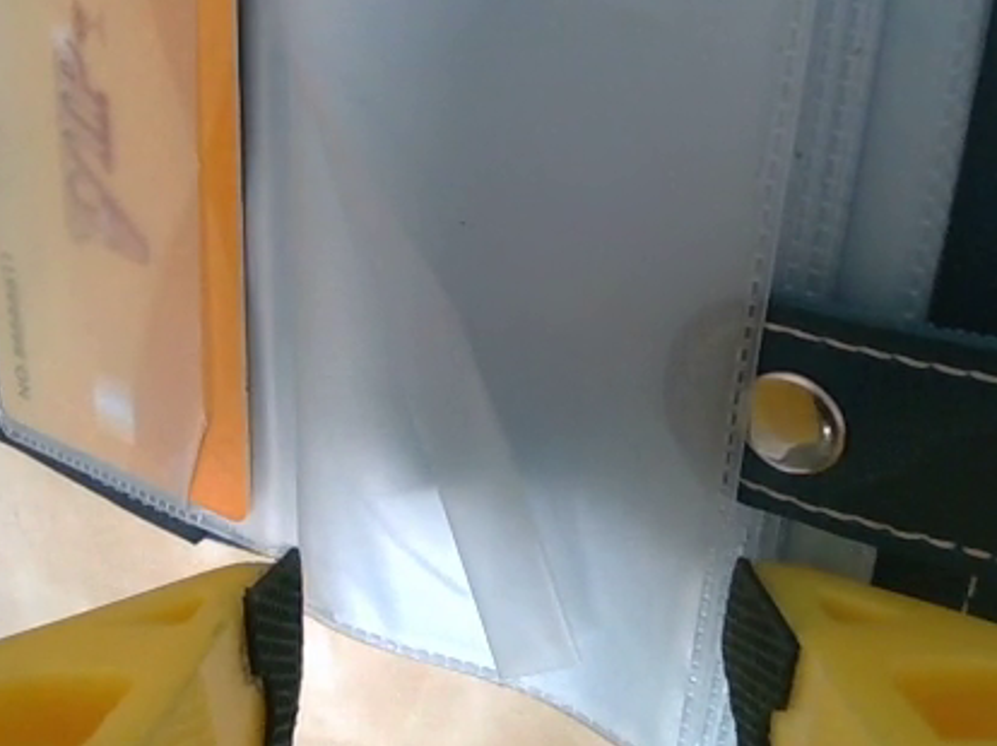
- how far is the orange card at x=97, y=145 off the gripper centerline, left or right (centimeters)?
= 5.4 left
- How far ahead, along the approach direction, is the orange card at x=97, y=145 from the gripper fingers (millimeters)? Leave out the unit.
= 50
